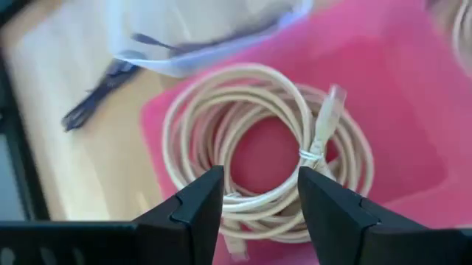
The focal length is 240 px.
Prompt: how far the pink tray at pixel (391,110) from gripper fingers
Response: 188 mm

